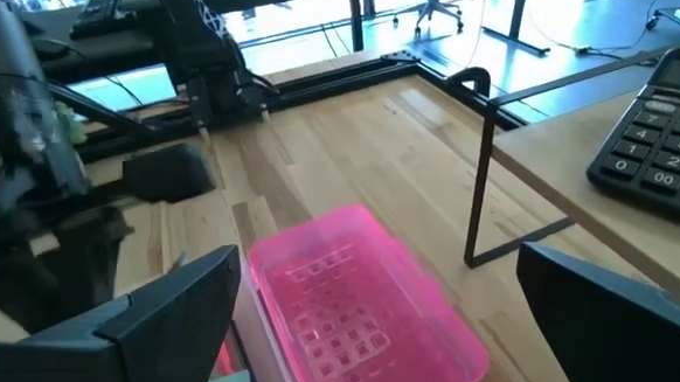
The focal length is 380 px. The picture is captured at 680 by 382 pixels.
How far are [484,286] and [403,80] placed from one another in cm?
49.3

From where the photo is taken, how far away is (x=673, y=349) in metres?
0.060

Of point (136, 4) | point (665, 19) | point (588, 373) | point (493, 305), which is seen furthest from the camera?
point (665, 19)

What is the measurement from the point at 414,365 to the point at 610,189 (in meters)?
0.193

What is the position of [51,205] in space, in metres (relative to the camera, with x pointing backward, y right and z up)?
(-0.191, -0.145, -0.007)

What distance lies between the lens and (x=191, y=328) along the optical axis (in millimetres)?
79

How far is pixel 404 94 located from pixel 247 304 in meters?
0.488

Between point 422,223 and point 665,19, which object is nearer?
point 422,223

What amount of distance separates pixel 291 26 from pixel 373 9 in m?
0.806

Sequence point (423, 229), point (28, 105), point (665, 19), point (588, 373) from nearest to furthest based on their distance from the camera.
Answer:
point (588, 373), point (28, 105), point (423, 229), point (665, 19)

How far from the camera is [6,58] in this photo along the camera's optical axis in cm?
17.3

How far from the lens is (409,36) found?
136.33 inches

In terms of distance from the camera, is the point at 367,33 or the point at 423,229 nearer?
the point at 423,229

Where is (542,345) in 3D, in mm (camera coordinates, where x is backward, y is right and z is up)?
(-307, 169, -129)

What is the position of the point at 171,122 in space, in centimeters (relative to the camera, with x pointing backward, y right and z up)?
(-65.6, -29.1, 11.9)

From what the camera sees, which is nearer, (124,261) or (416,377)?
(416,377)

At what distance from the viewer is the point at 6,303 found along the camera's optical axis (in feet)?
0.618

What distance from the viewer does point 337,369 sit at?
1.008 feet

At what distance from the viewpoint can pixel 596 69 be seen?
0.931 feet

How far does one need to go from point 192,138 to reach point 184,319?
618 millimetres

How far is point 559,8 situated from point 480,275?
4.079m

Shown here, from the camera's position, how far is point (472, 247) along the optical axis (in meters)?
0.360

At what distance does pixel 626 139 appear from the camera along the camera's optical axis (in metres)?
0.237
